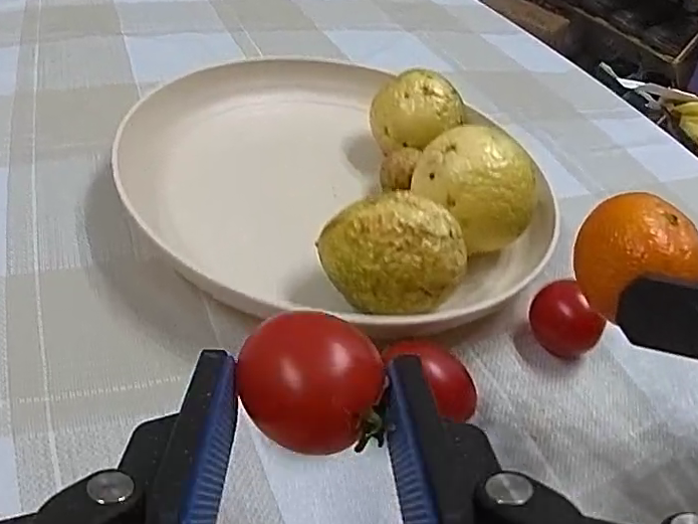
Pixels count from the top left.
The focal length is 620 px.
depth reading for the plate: 306 mm
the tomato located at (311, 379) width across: 28 mm
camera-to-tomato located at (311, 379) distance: 108 mm
